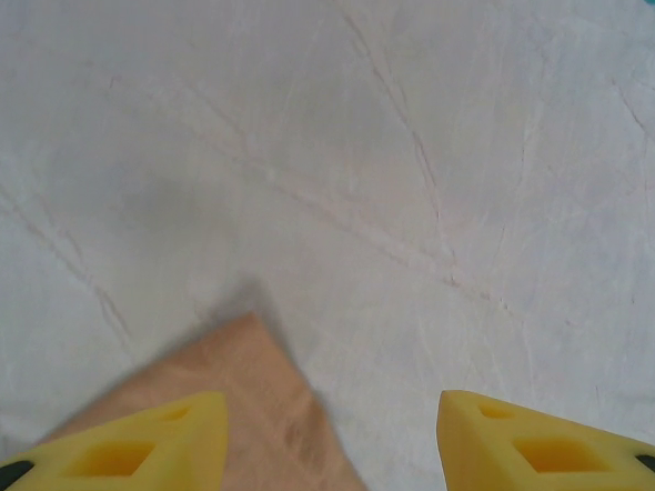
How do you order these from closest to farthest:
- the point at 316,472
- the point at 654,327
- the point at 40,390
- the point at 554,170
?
the point at 40,390 → the point at 316,472 → the point at 554,170 → the point at 654,327

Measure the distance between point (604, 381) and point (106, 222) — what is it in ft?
0.671

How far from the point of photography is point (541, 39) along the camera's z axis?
164 millimetres

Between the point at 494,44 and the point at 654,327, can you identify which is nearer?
the point at 494,44

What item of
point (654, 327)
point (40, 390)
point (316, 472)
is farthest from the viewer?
point (654, 327)

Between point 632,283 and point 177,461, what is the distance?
0.199 m

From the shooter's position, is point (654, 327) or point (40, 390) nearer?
point (40, 390)

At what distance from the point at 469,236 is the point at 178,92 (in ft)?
0.358

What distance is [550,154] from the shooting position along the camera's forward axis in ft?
0.555

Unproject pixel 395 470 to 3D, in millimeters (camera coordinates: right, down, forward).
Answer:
(25, 82, 157)

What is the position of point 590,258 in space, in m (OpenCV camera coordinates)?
(0.109, 0.005, 0.179)

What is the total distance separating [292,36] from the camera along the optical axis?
0.135 m

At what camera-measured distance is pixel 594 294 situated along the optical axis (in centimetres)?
18.1

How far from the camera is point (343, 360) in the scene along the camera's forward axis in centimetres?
14.8

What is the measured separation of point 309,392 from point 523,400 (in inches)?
3.57

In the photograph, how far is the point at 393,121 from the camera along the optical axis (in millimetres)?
148

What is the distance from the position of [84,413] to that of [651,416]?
23.2cm

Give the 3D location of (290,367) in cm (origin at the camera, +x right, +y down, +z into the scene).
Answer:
(-1.2, 4.0, 14.2)

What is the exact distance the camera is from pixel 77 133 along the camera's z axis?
0.119 meters

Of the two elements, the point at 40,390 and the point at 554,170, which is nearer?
the point at 40,390

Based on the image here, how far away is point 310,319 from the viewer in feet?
0.470

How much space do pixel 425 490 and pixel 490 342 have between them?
6.1 centimetres

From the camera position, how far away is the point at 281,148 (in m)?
0.137
